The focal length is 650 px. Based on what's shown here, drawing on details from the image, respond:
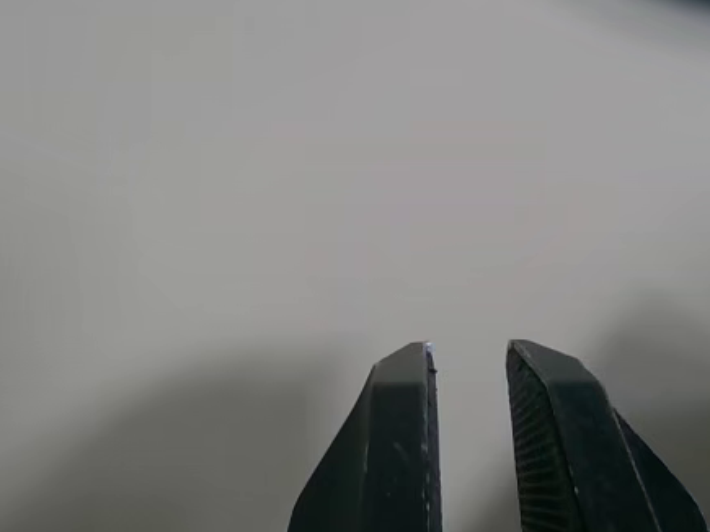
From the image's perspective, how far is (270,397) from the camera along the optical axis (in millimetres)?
126

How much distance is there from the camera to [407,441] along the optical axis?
0.068 m

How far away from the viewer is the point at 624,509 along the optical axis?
59 millimetres

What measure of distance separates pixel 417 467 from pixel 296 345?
73 mm

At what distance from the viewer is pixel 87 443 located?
0.119m

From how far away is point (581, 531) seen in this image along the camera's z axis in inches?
2.25

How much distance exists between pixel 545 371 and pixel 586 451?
0.048 ft

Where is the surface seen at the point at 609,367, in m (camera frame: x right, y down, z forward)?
(0.060, 0.024, 0.146)

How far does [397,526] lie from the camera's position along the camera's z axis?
0.059m

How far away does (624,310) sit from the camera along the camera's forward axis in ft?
0.508

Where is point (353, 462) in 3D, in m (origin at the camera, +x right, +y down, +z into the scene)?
(0.000, 0.022, 0.070)

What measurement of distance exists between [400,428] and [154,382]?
7.2 centimetres

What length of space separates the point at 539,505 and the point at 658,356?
0.094m

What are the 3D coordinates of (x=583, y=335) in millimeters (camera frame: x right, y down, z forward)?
(55, 17, 150)

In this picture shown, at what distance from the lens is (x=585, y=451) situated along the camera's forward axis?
65mm

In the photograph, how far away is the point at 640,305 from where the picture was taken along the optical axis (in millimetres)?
156
